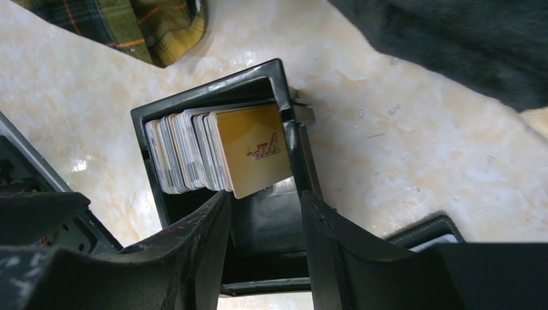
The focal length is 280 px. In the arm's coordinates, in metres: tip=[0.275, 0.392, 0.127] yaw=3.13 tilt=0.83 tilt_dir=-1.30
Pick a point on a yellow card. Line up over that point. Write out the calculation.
Yellow card: at (255, 147)
Going straight down, the gripper lands at: (295, 176)
Offset right in the picture ≈ -0.022 m
Offset up in the picture ≈ 0.023 m
Picture right, in the arm's axes = (cos(yaw), sin(yaw)) = (cos(3.13), sin(3.13)) = (-1.000, 0.012)
Picture up, in the arm's axes = (-sin(yaw), cos(yaw)) = (-0.012, -1.000)
Move = offset right × picture right + offset up × picture up = -0.022 × (-1.000, 0.012) + 0.023 × (-0.012, -1.000) = (0.022, -0.023) m
New position = tip + move = (0.275, 0.392) + (0.022, -0.023) = (0.297, 0.369) m
Length of the move = √(0.022² + (-0.023)²) = 0.032 m
Lined up to begin with (within 0.02 m)? 0.032 ≥ 0.02, so no
